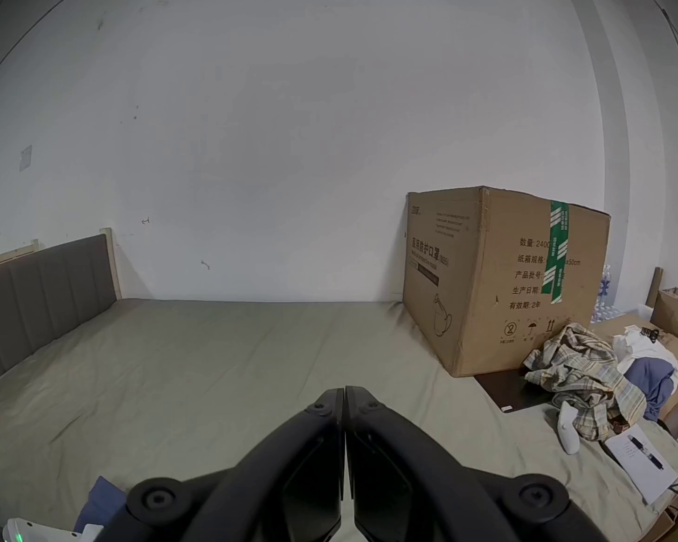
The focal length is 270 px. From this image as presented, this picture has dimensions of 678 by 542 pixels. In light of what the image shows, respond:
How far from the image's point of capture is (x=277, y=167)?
1.069 m

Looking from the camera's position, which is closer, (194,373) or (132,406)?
(132,406)

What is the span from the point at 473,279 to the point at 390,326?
0.433 metres

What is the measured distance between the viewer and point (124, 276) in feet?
3.759

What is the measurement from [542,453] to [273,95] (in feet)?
4.862

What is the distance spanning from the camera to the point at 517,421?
1.457 ft

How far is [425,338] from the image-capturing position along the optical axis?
86.3 cm

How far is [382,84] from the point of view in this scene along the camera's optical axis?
98.1cm

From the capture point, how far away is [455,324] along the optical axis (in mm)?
661

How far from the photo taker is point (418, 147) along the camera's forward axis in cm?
106.2

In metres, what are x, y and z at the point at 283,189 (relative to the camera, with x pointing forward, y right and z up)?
(1.094, -0.241, 0.351)

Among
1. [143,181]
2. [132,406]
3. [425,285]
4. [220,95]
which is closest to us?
[132,406]

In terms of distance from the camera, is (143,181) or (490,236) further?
(143,181)

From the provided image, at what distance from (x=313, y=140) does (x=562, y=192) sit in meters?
1.379

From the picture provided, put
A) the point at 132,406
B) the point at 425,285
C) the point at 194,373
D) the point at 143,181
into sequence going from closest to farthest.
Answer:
1. the point at 132,406
2. the point at 194,373
3. the point at 425,285
4. the point at 143,181

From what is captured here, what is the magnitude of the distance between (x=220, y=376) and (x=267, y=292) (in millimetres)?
599

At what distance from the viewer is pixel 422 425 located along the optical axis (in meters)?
0.479

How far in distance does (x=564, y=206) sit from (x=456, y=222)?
1.052ft

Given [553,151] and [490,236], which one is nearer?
[490,236]

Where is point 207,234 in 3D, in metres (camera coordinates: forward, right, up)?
(1.125, -0.609, 0.171)

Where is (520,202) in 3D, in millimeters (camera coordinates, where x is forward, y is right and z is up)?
(525, 432, 168)

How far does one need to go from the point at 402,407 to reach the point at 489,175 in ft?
3.666

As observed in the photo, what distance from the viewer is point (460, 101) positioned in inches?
39.27
